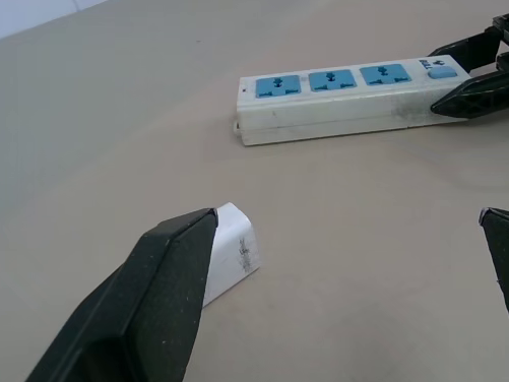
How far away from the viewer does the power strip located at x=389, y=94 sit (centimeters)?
28.3 cm
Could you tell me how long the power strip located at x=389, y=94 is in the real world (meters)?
0.154 m
